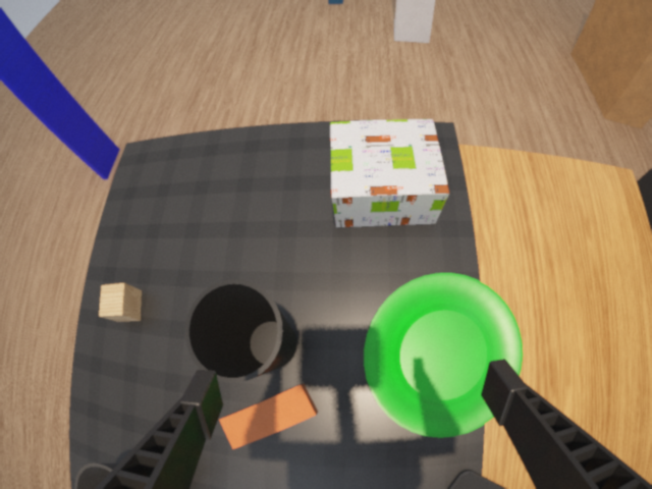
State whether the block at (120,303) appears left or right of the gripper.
That's left.
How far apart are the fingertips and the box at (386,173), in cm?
20.0 centimeters, roughly.
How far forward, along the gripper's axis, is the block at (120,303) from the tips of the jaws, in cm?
It's 16.5 centimeters.
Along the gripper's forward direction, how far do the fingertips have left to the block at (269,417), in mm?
Around 109 millimeters forward.
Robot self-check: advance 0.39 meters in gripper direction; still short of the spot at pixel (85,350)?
No.
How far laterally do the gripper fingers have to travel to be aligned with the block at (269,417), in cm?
My estimate is 5.8 centimeters to the left.
